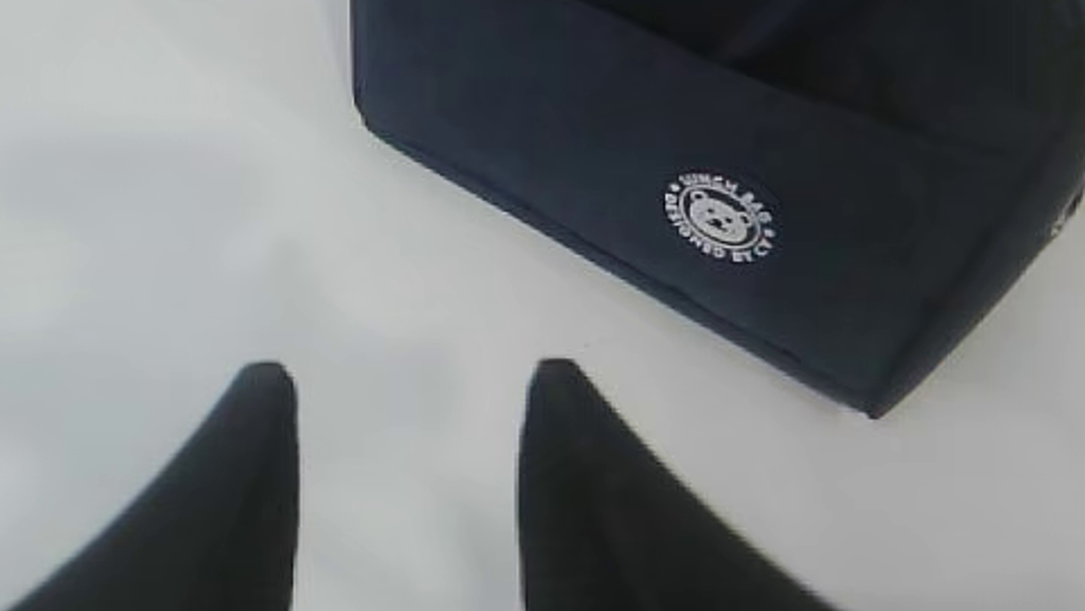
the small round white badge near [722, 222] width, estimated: 1.4 in
